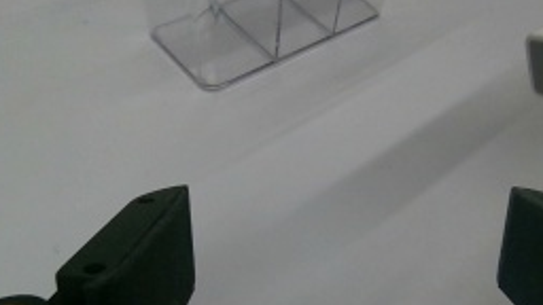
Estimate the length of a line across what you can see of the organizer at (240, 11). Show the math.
Real size ≈ 12.3 cm
Edges: (149, 23), (365, 23)
Apparent size = 365 − 149 = 216 px
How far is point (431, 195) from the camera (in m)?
0.210
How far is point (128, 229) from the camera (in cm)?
7.3
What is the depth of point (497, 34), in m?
0.288
